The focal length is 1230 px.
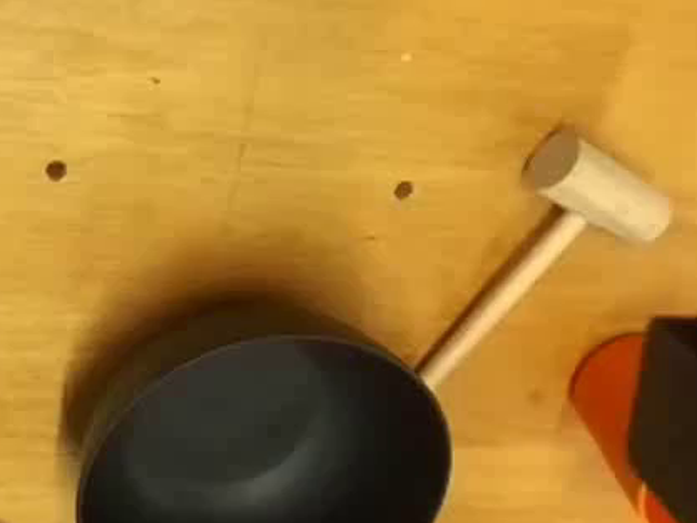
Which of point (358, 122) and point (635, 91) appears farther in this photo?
point (635, 91)

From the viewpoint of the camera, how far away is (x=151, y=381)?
510mm

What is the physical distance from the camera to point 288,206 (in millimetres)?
554

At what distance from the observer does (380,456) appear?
611 mm

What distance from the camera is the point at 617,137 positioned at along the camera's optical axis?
0.59m

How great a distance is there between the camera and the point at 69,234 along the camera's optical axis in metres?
0.52

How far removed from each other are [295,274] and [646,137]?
17.0 cm

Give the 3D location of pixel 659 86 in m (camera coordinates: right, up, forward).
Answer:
(0.134, 0.079, 0.585)

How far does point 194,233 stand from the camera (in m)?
0.55

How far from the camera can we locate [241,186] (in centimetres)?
54.0

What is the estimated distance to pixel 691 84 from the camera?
59.1 centimetres

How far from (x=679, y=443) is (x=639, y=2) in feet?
1.41

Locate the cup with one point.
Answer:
[612,415]

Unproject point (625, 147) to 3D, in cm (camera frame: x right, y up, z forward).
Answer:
(12.2, 5.2, 59.6)

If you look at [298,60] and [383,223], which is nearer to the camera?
[298,60]

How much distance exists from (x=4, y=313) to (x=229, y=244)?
4.19 inches

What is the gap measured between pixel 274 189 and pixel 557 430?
0.22m

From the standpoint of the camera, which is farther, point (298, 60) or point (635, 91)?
point (635, 91)
